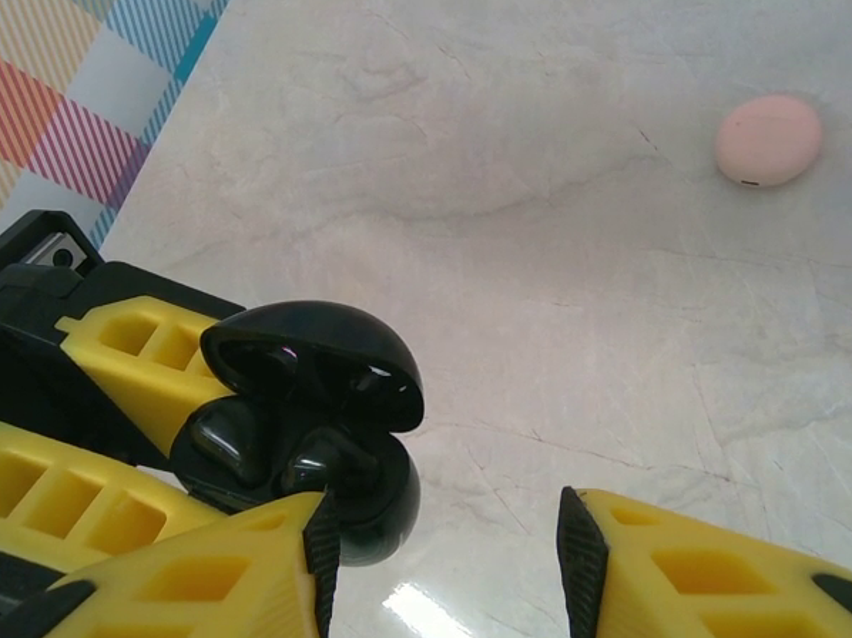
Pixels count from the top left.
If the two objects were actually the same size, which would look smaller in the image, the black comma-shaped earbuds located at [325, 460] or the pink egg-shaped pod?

the pink egg-shaped pod

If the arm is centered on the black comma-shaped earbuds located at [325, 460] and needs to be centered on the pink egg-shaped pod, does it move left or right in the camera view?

right

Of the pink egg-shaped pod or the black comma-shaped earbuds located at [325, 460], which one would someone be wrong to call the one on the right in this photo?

the black comma-shaped earbuds

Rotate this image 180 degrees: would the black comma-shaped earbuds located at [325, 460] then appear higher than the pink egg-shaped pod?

yes

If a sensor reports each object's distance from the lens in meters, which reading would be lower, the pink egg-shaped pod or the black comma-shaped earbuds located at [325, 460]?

the black comma-shaped earbuds

